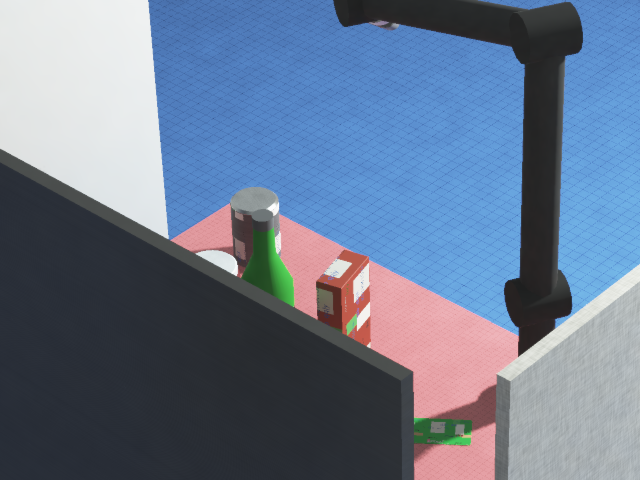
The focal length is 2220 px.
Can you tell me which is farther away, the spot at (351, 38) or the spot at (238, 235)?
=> The spot at (351, 38)
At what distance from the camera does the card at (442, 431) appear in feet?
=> About 10.2 ft
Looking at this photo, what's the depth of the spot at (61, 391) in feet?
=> About 9.3 ft
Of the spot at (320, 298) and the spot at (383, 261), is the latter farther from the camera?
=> Yes
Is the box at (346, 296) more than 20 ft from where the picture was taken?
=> No
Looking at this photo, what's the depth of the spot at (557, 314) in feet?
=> About 10.0 ft
